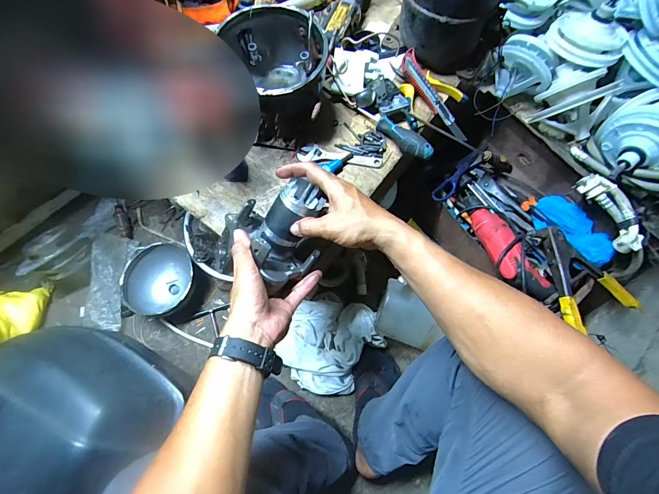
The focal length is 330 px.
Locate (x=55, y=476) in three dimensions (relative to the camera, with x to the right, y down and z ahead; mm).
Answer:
(-375, 315, 457)

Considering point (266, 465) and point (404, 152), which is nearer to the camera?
point (266, 465)

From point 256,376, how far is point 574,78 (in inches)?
32.67

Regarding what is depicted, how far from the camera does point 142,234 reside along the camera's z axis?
2.949 ft

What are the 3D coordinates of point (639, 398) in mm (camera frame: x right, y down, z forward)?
(247, 121, 266)

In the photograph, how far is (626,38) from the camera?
0.671 meters

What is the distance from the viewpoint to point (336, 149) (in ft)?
1.974

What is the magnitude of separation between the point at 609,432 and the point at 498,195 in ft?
2.062

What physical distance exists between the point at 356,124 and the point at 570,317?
0.550 m

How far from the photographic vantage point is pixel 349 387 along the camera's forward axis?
0.750m

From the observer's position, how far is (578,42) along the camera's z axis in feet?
2.242

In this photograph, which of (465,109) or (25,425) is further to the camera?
(465,109)

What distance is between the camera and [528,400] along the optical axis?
320 mm

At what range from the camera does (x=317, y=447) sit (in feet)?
1.851

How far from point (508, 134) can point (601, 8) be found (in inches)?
10.52

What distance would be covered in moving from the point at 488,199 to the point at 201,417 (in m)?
0.739

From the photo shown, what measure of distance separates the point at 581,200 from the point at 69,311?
1.218 metres

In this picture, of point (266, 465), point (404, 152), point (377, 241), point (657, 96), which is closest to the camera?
point (377, 241)

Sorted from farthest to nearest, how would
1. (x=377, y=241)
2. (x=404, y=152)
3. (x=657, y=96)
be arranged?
(x=657, y=96) → (x=404, y=152) → (x=377, y=241)

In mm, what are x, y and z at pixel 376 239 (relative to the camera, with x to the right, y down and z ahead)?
(56, -9, 395)

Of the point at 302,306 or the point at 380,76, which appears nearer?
the point at 380,76

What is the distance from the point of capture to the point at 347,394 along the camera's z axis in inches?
29.58

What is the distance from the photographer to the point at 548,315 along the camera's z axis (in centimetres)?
32.3
